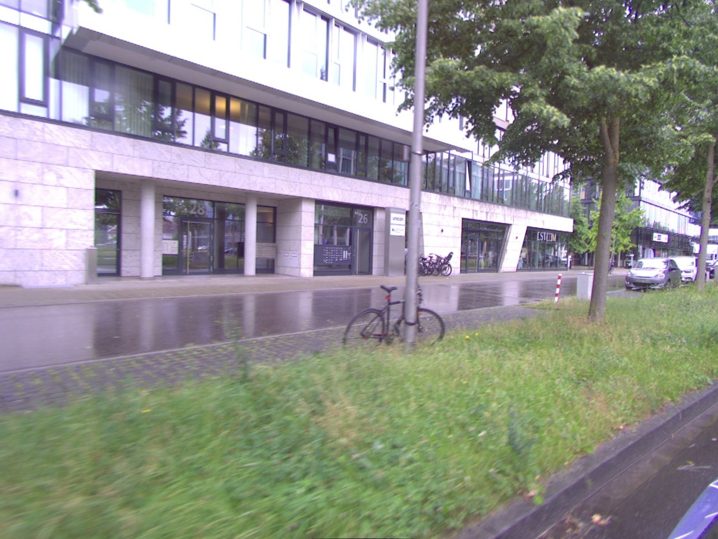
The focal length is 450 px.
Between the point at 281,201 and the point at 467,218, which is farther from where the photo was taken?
the point at 467,218

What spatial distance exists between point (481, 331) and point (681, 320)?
3.94 m

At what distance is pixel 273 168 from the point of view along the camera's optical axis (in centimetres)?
1833

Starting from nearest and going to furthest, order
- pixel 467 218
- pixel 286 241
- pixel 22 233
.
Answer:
pixel 22 233 → pixel 286 241 → pixel 467 218

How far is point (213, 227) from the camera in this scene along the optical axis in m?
19.1

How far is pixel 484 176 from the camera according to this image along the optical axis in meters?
29.5

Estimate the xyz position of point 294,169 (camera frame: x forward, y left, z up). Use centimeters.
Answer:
(1903, 274, 411)

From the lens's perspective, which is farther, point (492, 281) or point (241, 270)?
point (492, 281)

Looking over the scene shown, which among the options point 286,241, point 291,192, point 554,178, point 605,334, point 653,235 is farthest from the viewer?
point 653,235

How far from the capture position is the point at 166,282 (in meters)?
15.0

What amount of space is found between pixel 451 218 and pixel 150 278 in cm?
1724

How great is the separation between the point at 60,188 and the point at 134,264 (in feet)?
13.7

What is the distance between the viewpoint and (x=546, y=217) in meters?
35.0

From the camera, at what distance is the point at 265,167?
1811cm

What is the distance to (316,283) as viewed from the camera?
16.8 m

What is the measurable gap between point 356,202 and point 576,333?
53.5ft

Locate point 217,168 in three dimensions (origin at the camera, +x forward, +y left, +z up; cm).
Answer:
(1672, 529, 363)

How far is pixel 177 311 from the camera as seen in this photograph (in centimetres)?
958

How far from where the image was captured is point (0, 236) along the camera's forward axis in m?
12.6

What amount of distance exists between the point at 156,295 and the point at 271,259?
9906 millimetres

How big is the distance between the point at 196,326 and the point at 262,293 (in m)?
5.22

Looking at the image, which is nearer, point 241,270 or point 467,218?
point 241,270

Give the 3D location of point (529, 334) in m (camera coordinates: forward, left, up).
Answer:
(6.65, -2.56, -0.94)
